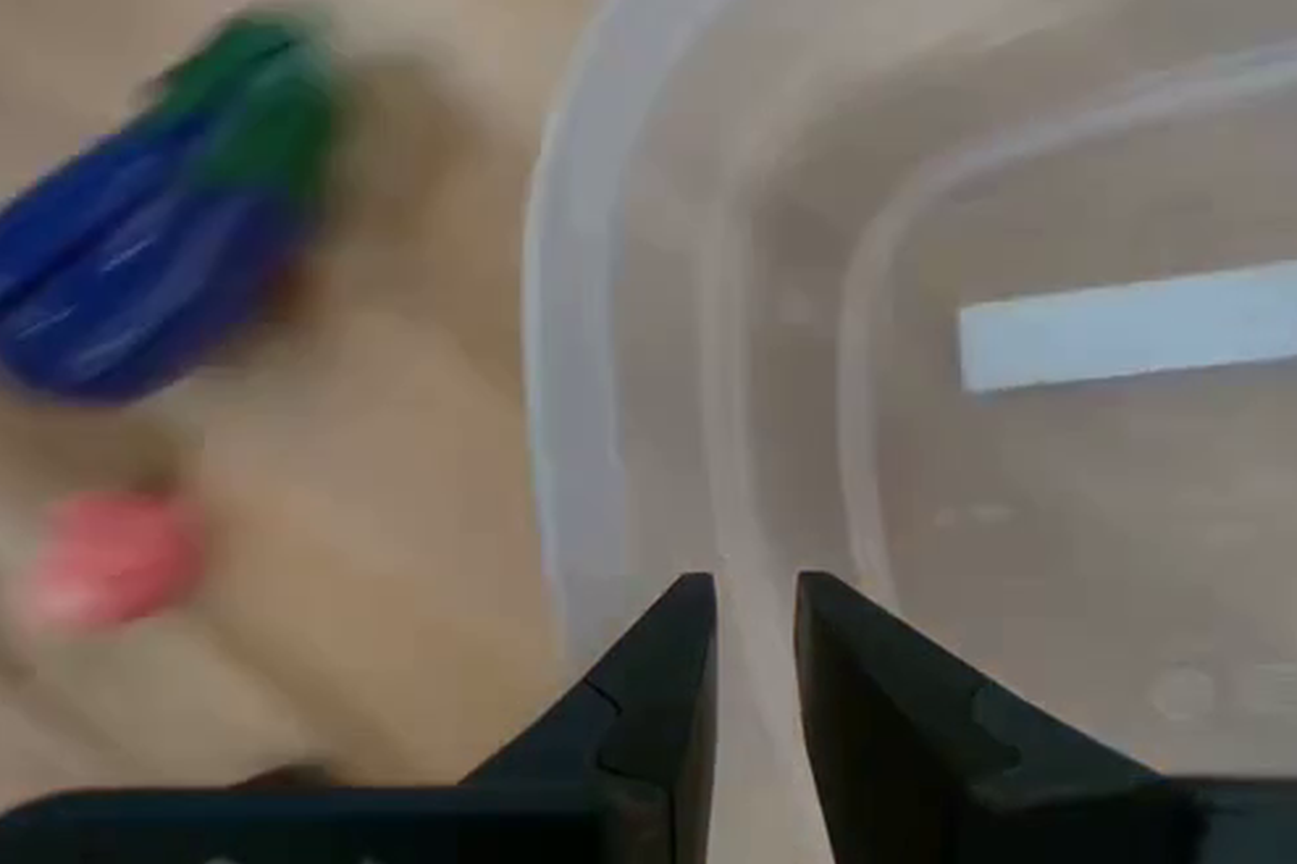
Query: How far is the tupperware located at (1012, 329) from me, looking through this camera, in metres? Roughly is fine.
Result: 0.12 metres
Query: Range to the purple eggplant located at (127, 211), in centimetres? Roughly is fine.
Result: 12 centimetres
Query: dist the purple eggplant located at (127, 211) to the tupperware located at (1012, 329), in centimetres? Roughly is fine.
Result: 13 centimetres
